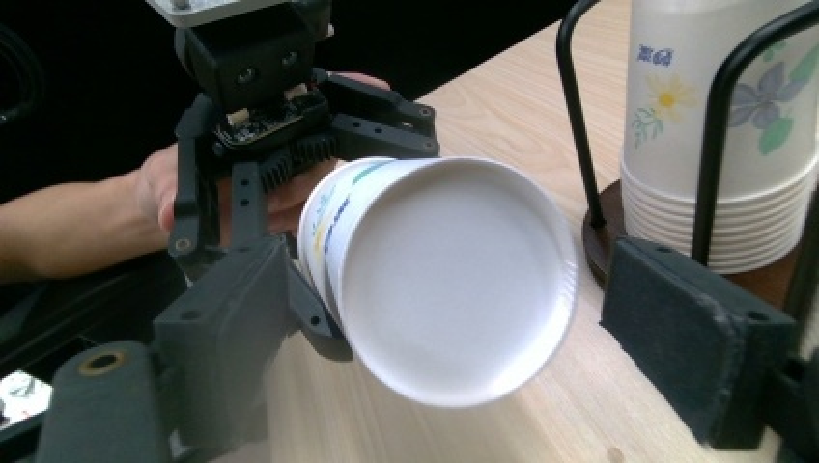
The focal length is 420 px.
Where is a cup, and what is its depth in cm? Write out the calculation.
Position in the image: (439, 255)
Edge pixels: (438, 159), (438, 406)
Size in the image = 406 - 159 = 247 px
Physical size: about 5.1 cm
Depth = focal length * physical size / size in the image = 420 * 5.1 / 247 = 8.7 cm
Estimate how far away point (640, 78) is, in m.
0.160
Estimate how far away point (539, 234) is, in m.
0.093
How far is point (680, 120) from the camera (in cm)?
15.3
